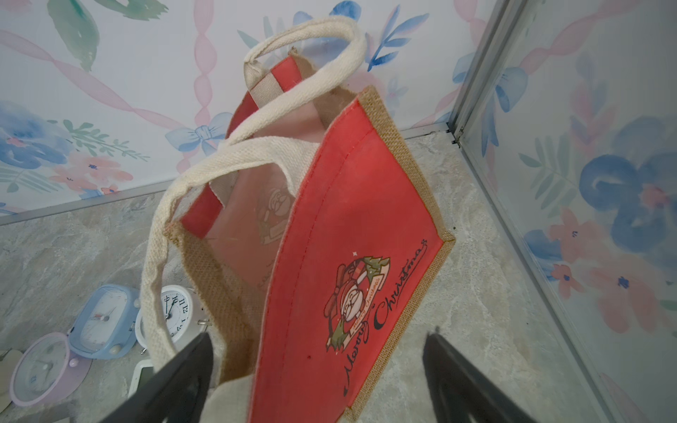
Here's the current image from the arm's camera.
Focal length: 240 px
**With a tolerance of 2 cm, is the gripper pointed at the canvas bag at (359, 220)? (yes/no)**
No.

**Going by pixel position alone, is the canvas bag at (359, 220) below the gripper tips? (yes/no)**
No.

